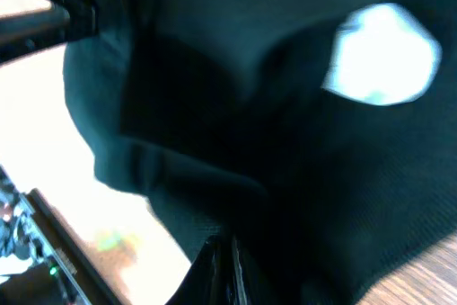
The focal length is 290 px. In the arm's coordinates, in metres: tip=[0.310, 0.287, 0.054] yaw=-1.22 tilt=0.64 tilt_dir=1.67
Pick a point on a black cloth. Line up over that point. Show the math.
Black cloth: pixel (339, 180)
Where the gripper would land: (302, 189)
Gap right in the picture ≈ 0.017 m
Gap up in the picture ≈ 0.008 m
Picture right, in the arm's axes = (cos(yaw), sin(yaw)) = (cos(-1.22), sin(-1.22)) = (0.344, -0.939)
Picture up, in the arm's axes = (-sin(yaw), cos(yaw)) = (0.939, 0.344)
Move = gap right × picture right + gap up × picture up = 0.017 × (0.344, -0.939) + 0.008 × (0.939, 0.344) = (0.013, -0.013) m
New position = tip + move = (0.310, 0.287) + (0.013, -0.013) = (0.323, 0.274) m
Distance to move = √(0.013² + (-0.013)²) = 0.018 m
Lined up before moving (within 0.02 m)? 0.018 < 0.02, so yes
